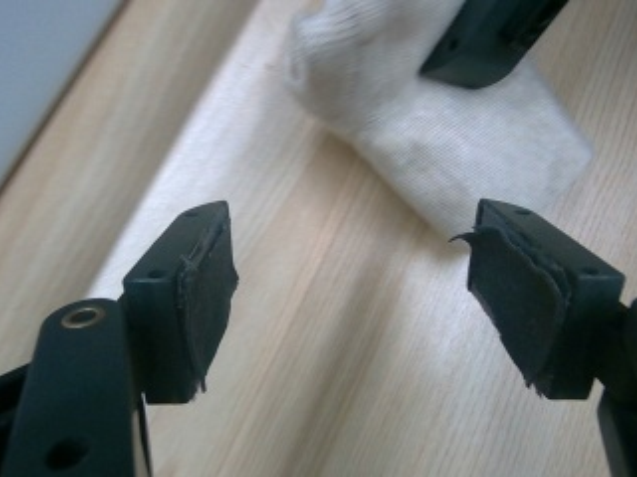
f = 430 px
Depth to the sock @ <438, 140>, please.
4.9 inches
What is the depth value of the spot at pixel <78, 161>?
6.0 inches
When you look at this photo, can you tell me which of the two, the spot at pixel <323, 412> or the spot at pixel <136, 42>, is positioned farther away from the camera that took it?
the spot at pixel <136, 42>
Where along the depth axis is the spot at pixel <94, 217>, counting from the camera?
5.8 inches
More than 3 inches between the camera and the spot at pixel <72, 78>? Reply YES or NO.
YES
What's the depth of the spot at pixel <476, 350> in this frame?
5.4 inches
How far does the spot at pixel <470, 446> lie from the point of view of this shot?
5.2 inches
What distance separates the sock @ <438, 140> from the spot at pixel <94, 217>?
4.6 inches
